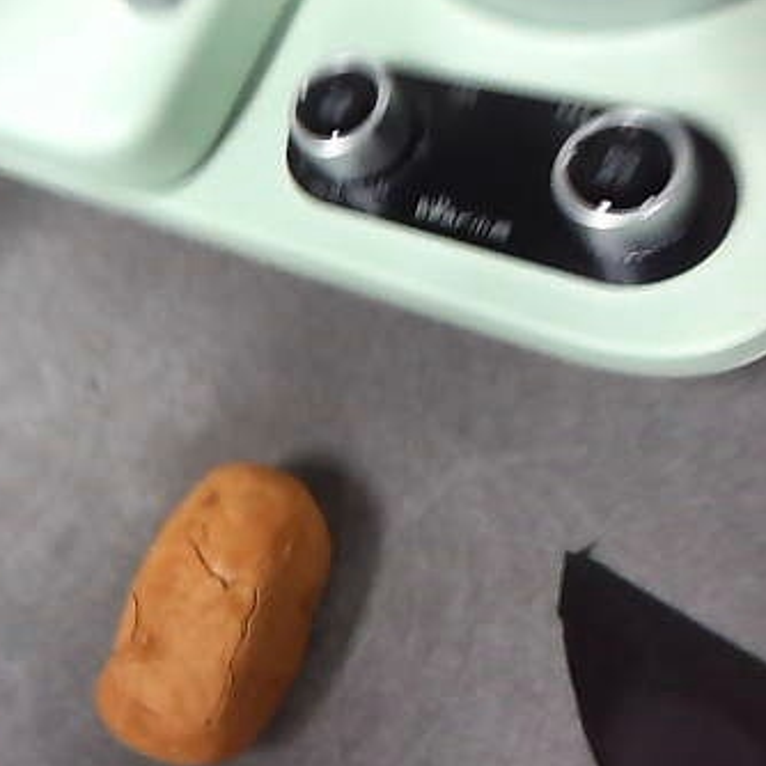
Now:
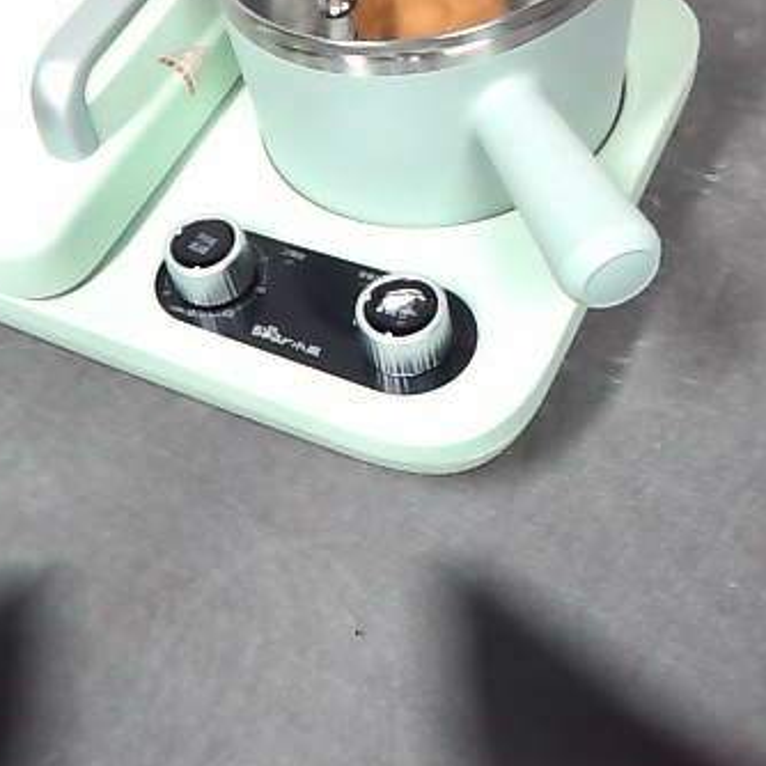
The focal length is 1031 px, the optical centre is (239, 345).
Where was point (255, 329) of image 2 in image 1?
[421, 204]
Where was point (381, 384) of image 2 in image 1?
[603, 271]
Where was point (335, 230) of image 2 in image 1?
[515, 50]
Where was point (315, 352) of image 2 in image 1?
[504, 230]
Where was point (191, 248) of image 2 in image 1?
[323, 110]
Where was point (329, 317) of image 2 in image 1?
[518, 183]
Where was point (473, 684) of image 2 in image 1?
on the gripper
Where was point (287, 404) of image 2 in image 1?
[473, 305]
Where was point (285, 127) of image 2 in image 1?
out of view
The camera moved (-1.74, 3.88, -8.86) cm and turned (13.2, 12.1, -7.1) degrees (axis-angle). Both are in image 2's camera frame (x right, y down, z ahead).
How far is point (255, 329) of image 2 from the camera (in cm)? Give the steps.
In image 1: (421, 204)
Lens distortion: small
Without the rotation = (421, 204) rotated by (-13.2, -12.1, 7.1) degrees = (202, 453)
Disparity in y = 453 − 329 = 124 px
Pixels from centre = 453 − 345 = 108 px
Depth = (focal length × move down − pixels from centre × move ahead) / disparity = (1031 × 3.88 − 108 × (-8.86)) / 124 = (4000.28 − (-956.88)) / 124 = 4957.16 / 124 = 40.0 cm
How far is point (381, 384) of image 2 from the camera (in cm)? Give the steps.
In image 1: (603, 271)
Lens distortion: small
Without the rotation = (603, 271) rotated by (-13.2, -12.1, 7.1) degrees = (366, 539)
Disparity in y = 539 − 384 = 155 px
Pixels from centre = 539 − 345 = 194 px
Depth = (focal length × move down − pixels from centre × move ahead) / disparity = (1031 × 3.88 − 194 × (-8.86)) / 155 = (4000.28 − (-1718.84)) / 155 = 5719.12 / 155 = 36.9 cm
